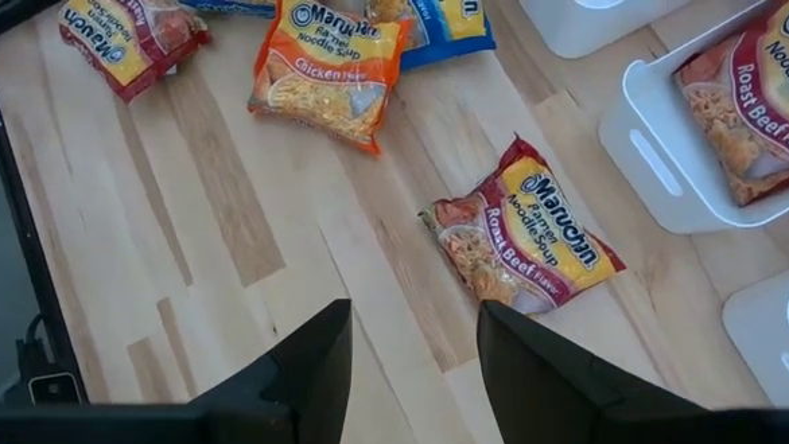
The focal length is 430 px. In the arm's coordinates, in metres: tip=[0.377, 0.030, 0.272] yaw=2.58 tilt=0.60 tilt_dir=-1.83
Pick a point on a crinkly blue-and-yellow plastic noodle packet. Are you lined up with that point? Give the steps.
Crinkly blue-and-yellow plastic noodle packet: pixel (453, 34)
Where the gripper would land if it went straight down: (451, 332)
Offset right in the picture ≈ 0.011 m
Offset up in the picture ≈ 0.254 m
Picture right, in the arm's axes = (cos(yaw), sin(yaw)) = (cos(2.58), sin(2.58)) = (-0.846, 0.533)
Picture up, in the arm's axes = (-sin(yaw), cos(yaw)) = (-0.533, -0.846)
Move = offset right × picture right + offset up × picture up = 0.011 × (-0.846, 0.533) + 0.254 × (-0.533, -0.846) = (-0.145, -0.209) m
Goal = tip + move = (0.377, 0.030) + (-0.145, -0.209) = (0.232, -0.179) m
Distance to move = √((-0.145)² + (-0.209)²) = 0.254 m
Lined up (within 0.02 m)? 0.254 ≥ 0.02, so no
